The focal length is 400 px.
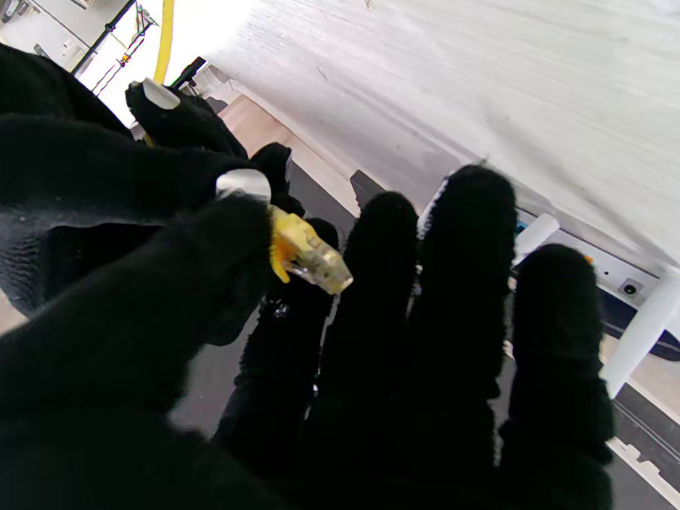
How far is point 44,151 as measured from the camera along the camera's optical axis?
3.49 inches

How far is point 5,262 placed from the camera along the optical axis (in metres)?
0.114

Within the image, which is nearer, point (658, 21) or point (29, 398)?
point (29, 398)

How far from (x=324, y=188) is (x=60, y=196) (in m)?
0.570

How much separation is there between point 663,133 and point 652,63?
0.108 ft

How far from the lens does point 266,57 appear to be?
0.436m

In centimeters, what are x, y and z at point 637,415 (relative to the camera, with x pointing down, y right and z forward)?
(16.1, 29.8, 41.1)

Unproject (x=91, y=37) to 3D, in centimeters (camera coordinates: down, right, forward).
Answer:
(-114.6, -131.0, 200.5)

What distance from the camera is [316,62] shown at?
34.4 cm

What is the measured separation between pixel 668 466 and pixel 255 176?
491 millimetres

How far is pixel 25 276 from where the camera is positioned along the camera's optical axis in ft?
0.390

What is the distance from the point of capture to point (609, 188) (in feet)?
0.687

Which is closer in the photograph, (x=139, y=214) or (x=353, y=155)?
(x=139, y=214)

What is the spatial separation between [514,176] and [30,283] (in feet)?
0.879

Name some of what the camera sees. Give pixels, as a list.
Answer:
- plug itself (308, 253)

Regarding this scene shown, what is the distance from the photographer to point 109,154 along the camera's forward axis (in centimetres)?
9.5

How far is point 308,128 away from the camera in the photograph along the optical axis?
587 mm

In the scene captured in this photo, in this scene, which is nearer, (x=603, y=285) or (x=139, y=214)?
(x=139, y=214)
